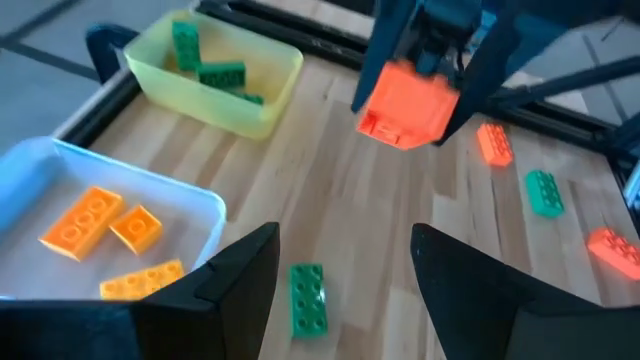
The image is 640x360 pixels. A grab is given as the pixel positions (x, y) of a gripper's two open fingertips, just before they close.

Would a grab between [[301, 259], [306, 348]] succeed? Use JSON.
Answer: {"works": true}

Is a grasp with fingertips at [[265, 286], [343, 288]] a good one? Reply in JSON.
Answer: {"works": true}

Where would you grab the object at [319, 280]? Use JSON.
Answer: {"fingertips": [[278, 302], [332, 299]]}

